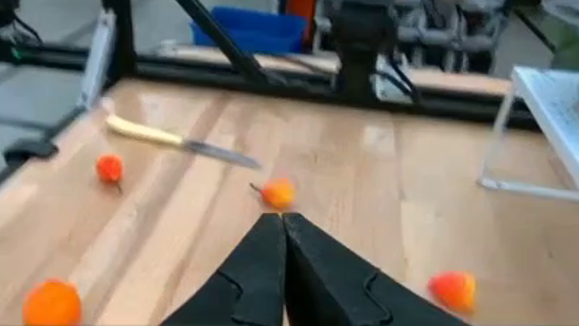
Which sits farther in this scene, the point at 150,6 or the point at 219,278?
the point at 150,6

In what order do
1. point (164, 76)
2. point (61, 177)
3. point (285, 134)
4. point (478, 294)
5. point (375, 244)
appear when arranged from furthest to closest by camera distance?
point (164, 76)
point (285, 134)
point (61, 177)
point (375, 244)
point (478, 294)

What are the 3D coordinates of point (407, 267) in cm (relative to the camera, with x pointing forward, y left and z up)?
(43.5, -10.3, -9.3)

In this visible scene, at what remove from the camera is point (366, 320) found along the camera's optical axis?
0.201ft

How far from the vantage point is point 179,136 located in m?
0.593

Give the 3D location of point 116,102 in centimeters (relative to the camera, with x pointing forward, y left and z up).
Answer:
(66.5, 25.6, 9.0)

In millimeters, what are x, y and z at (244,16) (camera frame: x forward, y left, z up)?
(2486, 247, 789)

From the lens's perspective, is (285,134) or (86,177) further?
(285,134)

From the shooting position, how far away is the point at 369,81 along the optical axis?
26.78 inches

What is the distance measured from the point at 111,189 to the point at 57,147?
0.122m

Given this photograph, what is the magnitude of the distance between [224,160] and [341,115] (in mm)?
209

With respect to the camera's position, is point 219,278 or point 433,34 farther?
point 433,34

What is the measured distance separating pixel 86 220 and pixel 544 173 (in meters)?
0.527

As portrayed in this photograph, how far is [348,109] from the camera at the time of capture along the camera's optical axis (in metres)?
0.700

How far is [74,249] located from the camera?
0.407 m

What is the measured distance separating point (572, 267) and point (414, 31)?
1.965 m

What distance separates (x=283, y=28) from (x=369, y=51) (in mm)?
1832

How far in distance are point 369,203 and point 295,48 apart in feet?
6.190

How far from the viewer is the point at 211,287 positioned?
0.068 metres

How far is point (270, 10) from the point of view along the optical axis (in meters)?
2.960

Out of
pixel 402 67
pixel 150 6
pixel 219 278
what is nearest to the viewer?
pixel 219 278

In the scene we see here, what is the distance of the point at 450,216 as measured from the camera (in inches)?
19.89

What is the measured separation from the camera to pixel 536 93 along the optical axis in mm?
439
